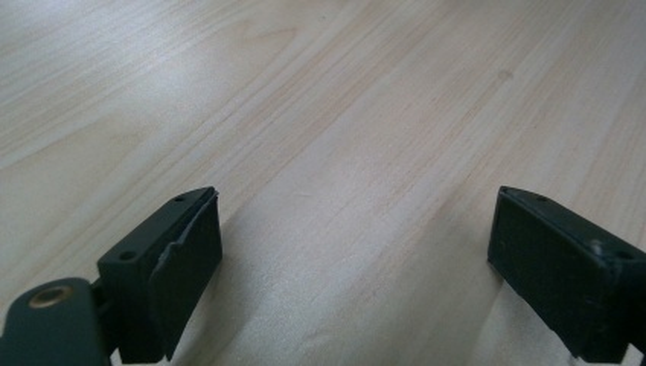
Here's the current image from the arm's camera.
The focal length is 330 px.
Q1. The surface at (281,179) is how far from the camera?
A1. 116 mm

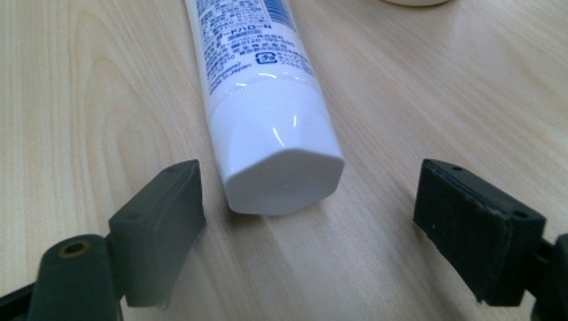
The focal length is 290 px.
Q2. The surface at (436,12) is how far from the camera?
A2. 161 mm

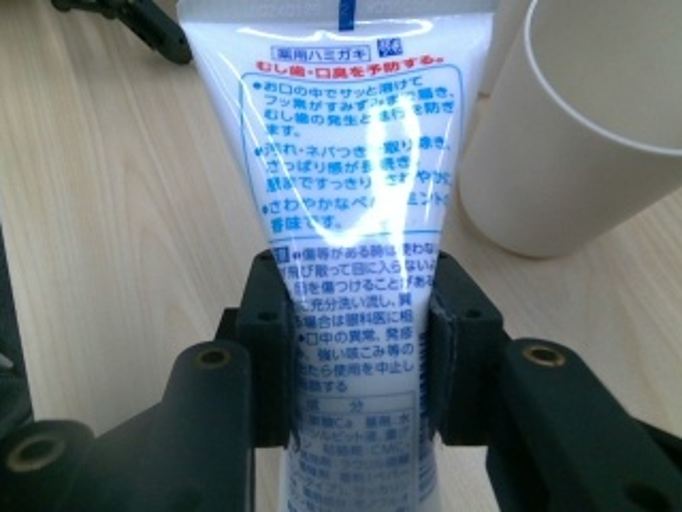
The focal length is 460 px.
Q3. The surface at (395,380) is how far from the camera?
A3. 86 mm

